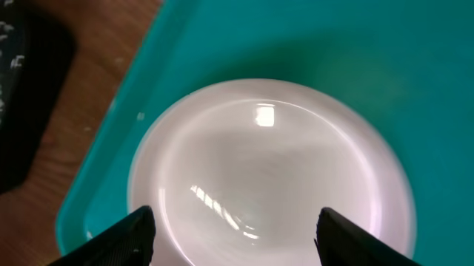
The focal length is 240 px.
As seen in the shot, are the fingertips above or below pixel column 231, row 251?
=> above
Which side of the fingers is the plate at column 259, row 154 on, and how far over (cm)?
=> right 1.7cm
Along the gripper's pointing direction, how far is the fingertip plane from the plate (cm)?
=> 7.6cm
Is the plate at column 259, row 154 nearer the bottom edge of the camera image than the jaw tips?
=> no
